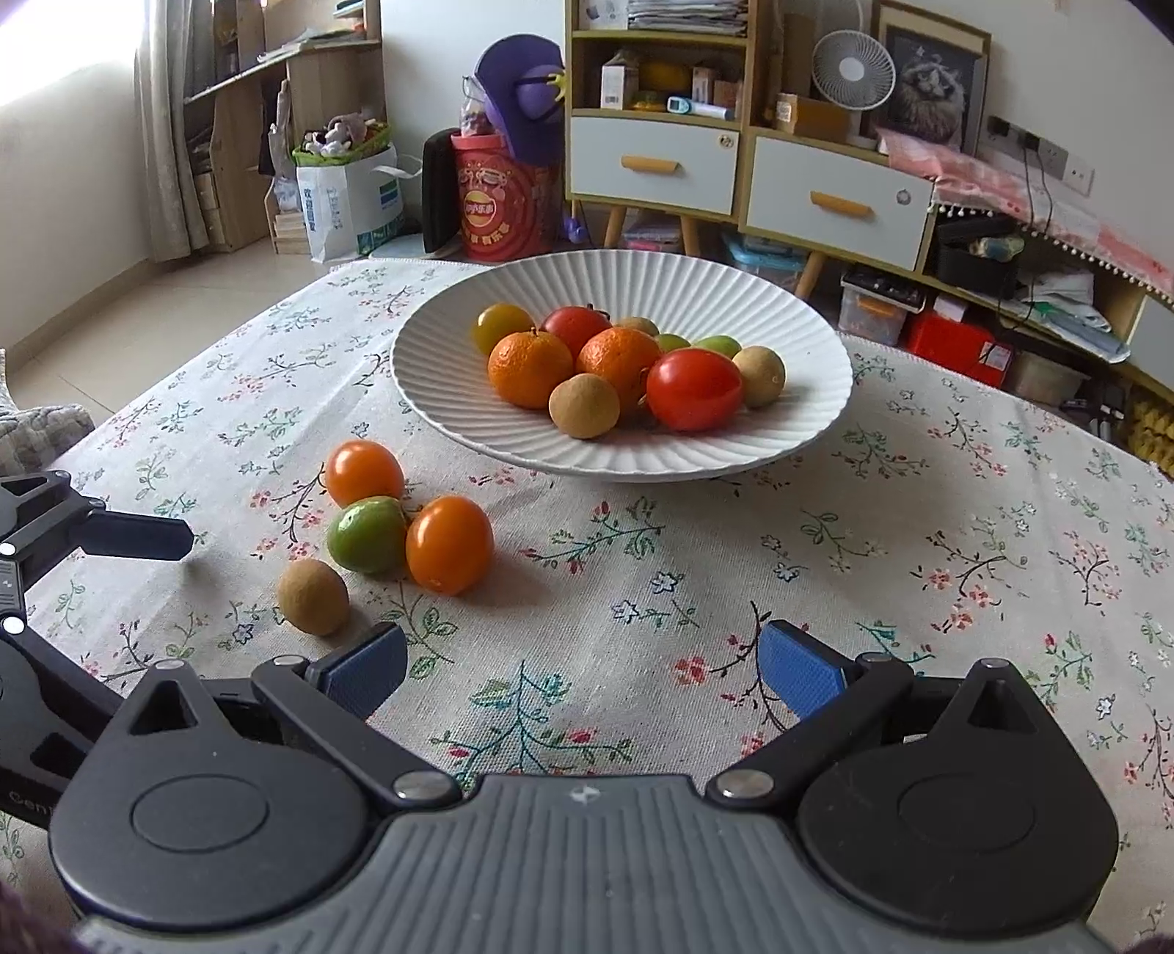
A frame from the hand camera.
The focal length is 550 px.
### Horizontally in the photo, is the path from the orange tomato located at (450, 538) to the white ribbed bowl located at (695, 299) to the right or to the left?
Right.

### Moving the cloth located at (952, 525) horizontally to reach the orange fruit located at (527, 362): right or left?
Left.

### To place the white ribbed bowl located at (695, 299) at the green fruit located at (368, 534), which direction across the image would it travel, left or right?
Left.

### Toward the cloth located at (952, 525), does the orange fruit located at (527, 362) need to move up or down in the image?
Down.

